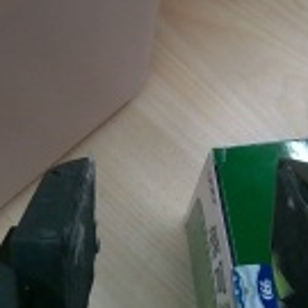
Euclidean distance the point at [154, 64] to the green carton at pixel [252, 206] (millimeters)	128
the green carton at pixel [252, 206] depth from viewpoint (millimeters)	150
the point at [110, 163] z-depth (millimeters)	235
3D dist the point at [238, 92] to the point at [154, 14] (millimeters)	75
